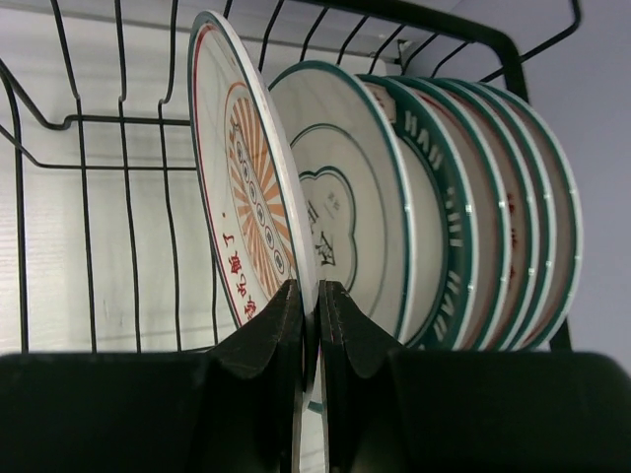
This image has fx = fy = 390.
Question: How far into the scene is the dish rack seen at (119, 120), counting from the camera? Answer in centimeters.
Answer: ~28.0 centimeters

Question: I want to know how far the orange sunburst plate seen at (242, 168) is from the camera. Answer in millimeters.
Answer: ~187 millimeters

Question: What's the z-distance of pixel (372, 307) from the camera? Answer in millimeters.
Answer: ~182 millimeters

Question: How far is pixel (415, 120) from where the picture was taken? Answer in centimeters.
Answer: ~19.1 centimeters

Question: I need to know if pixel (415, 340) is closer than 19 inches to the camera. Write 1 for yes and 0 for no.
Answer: 1

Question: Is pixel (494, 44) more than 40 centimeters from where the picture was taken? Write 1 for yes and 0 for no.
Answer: 0

